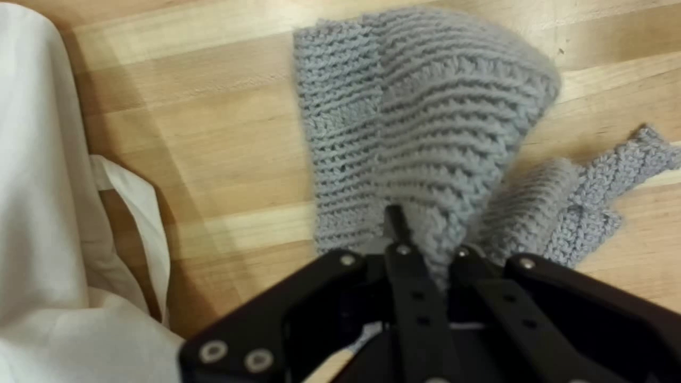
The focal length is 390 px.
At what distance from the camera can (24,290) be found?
0.698 feet

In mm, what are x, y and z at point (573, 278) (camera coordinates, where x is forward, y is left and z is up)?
(112, -67, -25)

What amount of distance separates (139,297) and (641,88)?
35.2 centimetres

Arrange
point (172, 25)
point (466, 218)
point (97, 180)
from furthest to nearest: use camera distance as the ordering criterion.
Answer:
point (97, 180)
point (172, 25)
point (466, 218)

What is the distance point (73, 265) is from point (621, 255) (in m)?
0.345

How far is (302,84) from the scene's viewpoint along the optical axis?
0.236 m

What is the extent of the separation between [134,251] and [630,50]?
344 millimetres

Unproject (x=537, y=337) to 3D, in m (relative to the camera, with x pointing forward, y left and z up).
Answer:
(0.082, -0.041, -0.030)

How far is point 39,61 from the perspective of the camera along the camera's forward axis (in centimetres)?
22.3

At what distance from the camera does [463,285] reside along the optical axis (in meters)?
0.112

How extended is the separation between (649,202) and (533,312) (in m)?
0.229

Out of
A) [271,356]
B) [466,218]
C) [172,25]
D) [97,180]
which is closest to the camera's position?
[271,356]

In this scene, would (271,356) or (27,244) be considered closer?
(271,356)

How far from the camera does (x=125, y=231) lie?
0.891 ft

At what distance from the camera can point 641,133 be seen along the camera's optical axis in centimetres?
23.9

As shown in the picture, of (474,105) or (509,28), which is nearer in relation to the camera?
(474,105)

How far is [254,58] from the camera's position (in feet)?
0.785

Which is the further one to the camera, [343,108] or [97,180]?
[97,180]

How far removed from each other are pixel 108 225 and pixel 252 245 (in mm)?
98

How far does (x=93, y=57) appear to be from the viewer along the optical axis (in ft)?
0.797

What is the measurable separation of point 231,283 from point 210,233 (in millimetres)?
39

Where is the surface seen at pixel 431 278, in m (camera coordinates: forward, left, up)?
(0.104, -0.024, -0.023)

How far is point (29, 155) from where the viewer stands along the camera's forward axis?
22.1 centimetres
